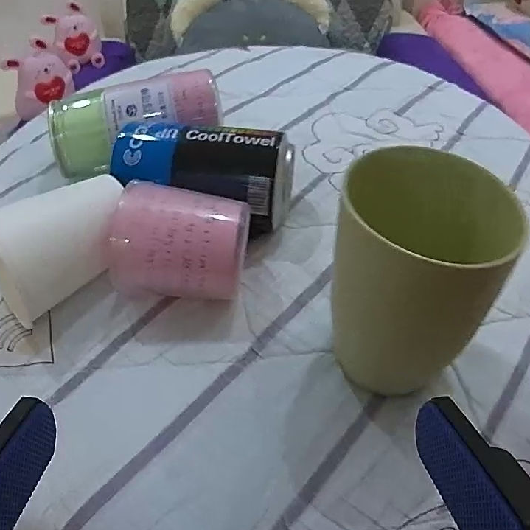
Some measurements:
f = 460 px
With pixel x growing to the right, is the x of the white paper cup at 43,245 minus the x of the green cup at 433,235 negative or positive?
negative
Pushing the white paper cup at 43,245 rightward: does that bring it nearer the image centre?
yes
